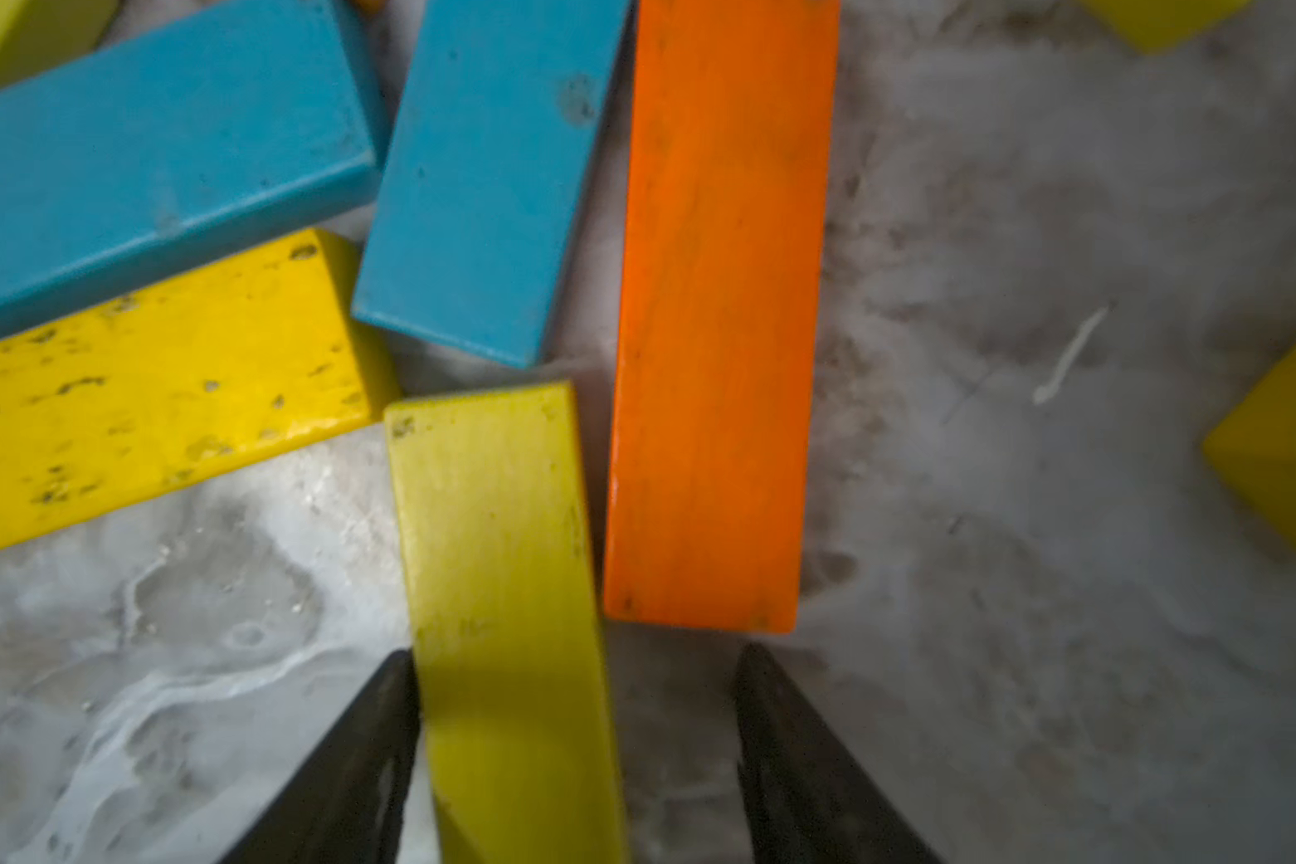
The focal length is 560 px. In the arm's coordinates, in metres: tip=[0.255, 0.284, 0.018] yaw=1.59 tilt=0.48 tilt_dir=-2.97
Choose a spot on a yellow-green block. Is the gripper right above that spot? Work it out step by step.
Yellow-green block: pixel (510, 600)
Where the gripper would land: (583, 681)
Offset right in the picture ≈ -0.011 m
Offset up in the picture ≈ 0.016 m
Picture right, in the arm's axes = (cos(yaw), sin(yaw)) = (cos(1.59), sin(1.59)) = (-0.019, 1.000)
Picture up, in the arm's axes = (-sin(yaw), cos(yaw)) = (-1.000, -0.019)
Move = offset right · picture right + offset up · picture up = -0.011 · (-0.019, 1.000) + 0.016 · (-1.000, -0.019) = (-0.016, -0.011) m
Target = tip + move = (0.255, 0.284) + (-0.016, -0.011) = (0.239, 0.273) m
Length of the move = √((-0.016)² + (-0.011)²) = 0.019 m
Lined up (within 0.02 m)? 0.019 < 0.02, so yes
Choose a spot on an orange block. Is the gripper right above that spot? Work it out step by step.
Orange block: pixel (720, 299)
Where the gripper would land: (583, 681)
Offset right in the picture ≈ 0.021 m
Offset up in the picture ≈ 0.060 m
Picture right, in the arm's axes = (cos(yaw), sin(yaw)) = (cos(1.59), sin(1.59)) = (-0.019, 1.000)
Picture up, in the arm's axes = (-sin(yaw), cos(yaw)) = (-1.000, -0.019)
Move = offset right · picture right + offset up · picture up = 0.021 · (-0.019, 1.000) + 0.060 · (-1.000, -0.019) = (-0.060, 0.020) m
Target = tip + move = (0.255, 0.284) + (-0.060, 0.020) = (0.195, 0.304) m
Length of the move = √((-0.060)² + 0.020²) = 0.063 m
Lined up (within 0.02 m)? 0.063 ≥ 0.02, so no
